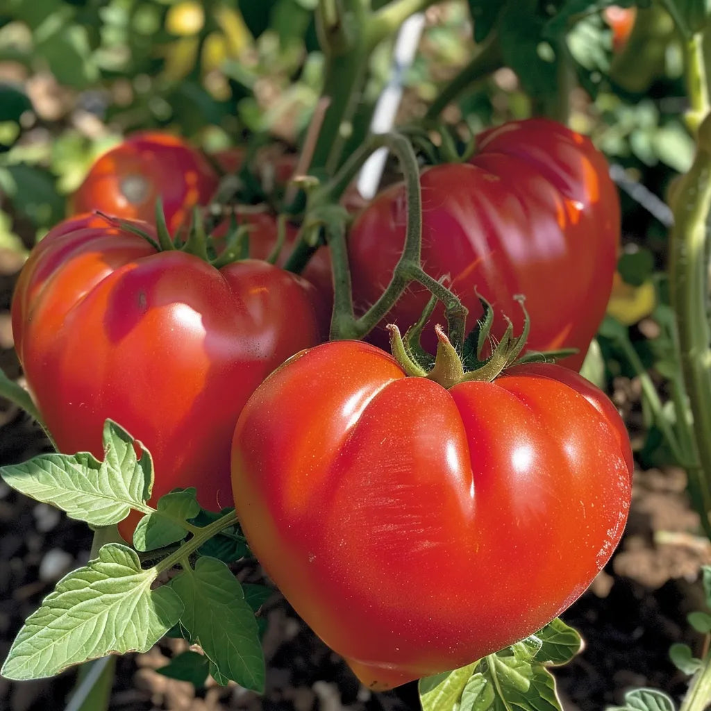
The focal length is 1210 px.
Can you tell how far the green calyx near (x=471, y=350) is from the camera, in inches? 12.9
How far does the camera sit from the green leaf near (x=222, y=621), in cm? 30.6
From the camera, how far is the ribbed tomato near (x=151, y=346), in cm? 33.5
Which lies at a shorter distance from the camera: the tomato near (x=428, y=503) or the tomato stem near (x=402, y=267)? tomato
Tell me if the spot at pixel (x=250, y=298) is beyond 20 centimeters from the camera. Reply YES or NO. YES
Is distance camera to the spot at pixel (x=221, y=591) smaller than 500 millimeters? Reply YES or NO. YES
